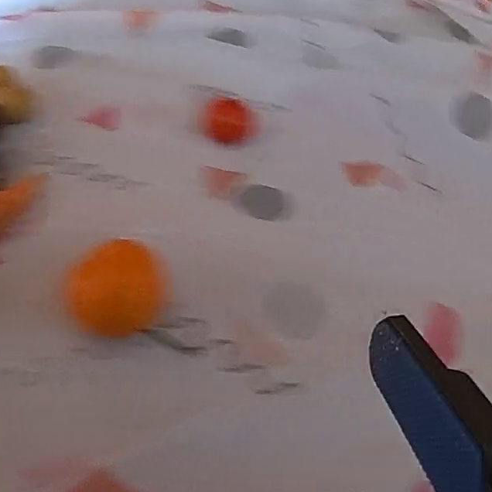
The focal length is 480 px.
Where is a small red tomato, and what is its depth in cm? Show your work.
Position in the image: (228, 122)
Edge pixels: (202, 117), (255, 125)
Apparent size = sqrt((255 - 202)**2 + (125 - 117)**2) = 54 px
True size ~ 3.2 cm
Depth = focal length * true size / apparent size = 480 * 3.2 / 54 = 28.4 cm
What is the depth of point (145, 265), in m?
0.18
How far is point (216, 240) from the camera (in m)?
0.23
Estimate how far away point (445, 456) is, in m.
0.07
